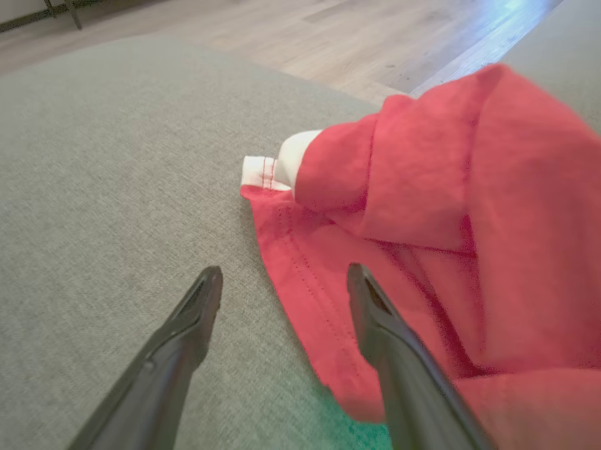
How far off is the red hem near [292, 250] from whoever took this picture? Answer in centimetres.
The image puts the red hem near [292, 250] at a depth of 14.4 centimetres.
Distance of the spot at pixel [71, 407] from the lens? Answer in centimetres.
The distance from the camera to the spot at pixel [71, 407] comes out to 10.4 centimetres.
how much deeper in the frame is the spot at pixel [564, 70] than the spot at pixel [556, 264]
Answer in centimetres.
The range offset of the spot at pixel [564, 70] beyond the spot at pixel [556, 264] is 28.7 centimetres.
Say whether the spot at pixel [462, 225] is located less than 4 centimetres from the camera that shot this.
no
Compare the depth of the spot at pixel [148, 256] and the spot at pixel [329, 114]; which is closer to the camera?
Comparing how far the spot at pixel [148, 256] and the spot at pixel [329, 114] are from the camera, the nearer is the spot at pixel [148, 256].
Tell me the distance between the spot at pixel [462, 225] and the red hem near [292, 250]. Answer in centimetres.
A string stretched from the spot at pixel [462, 225] to the red hem near [292, 250] would measure 7.0 centimetres.
